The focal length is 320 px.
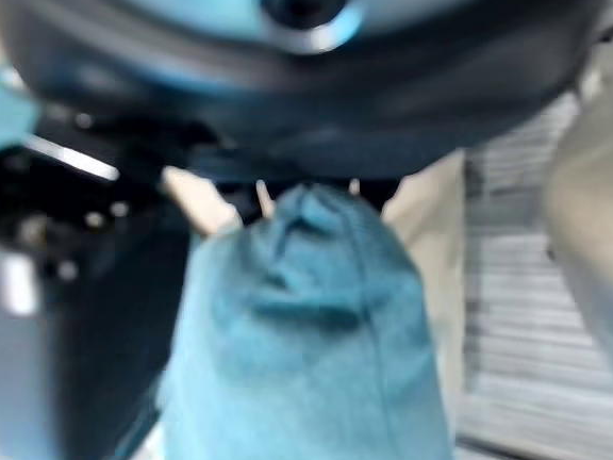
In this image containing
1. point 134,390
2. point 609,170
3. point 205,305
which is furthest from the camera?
point 609,170

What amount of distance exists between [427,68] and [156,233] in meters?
0.054

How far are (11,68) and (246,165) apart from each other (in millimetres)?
40

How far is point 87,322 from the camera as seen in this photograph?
52mm

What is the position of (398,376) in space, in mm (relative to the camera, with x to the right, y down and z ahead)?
(27, 43, 92)

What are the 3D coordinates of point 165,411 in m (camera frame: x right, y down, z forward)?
(-0.042, 0.055, 0.096)

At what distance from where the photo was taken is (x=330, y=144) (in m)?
0.064

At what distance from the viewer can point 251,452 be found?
3.45 inches

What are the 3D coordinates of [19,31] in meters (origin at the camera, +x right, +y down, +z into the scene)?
(-0.038, -0.026, 0.044)

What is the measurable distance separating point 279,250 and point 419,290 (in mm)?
48

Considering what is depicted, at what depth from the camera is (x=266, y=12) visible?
0.136 ft

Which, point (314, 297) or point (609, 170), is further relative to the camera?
point (609, 170)

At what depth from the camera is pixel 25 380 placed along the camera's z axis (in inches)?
1.92

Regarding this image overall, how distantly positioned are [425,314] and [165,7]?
0.100m

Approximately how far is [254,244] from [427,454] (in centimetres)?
8.6

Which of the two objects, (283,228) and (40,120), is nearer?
(40,120)

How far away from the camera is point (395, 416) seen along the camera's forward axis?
0.090m

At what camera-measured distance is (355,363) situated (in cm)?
8.9

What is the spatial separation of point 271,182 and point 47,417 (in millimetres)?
67

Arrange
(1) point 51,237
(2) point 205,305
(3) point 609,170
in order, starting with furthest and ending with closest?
(3) point 609,170 > (2) point 205,305 > (1) point 51,237

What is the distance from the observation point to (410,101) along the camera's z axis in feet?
0.176

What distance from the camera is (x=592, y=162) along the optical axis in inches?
7.25

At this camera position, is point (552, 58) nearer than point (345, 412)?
Yes
